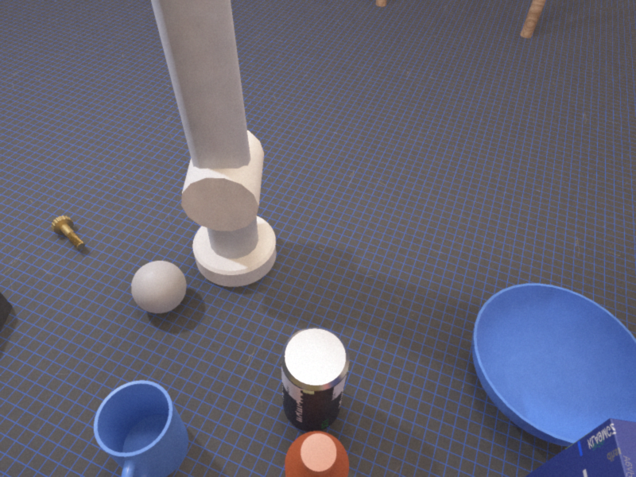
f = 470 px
Q: How far does the bowl at x=554, y=361 lie from the point of view of this shot?
A: approximately 58.1cm
Q: How far is it from the ball at x=158, y=287 over to the can at x=313, y=378?
A: approximately 24.1cm
Q: the can at x=313, y=378 vs the bolt at x=66, y=230, which is further away
A: the bolt
Q: More than 43cm between the camera and the surface at x=273, y=63? Answer yes or no.
A: yes
